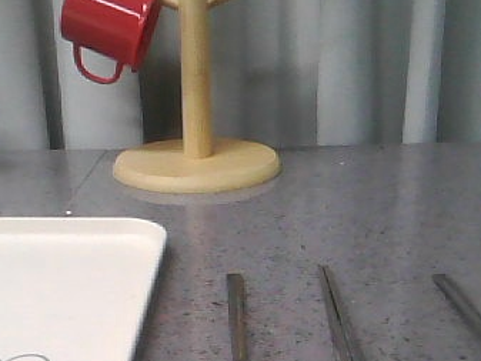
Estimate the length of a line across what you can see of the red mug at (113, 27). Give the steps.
Physical size ≈ 7.3 cm
Opposite edges: (61, 9), (149, 40)
Size in pixels = √((149 − 61)² + (40 − 9)²) = 93 px
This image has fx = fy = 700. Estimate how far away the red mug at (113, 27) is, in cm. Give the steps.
Distance from the camera = focal length × physical size / size in pixels = 700 × 7.3 / 93 = 54.9 cm
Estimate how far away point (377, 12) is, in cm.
65.6
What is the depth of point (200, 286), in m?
0.40
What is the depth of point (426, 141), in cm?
69.3
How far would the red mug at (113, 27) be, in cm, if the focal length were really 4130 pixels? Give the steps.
Distance from the camera = focal length × physical size / size in pixels = 4130 × 7.3 / 93 = 324.2 cm
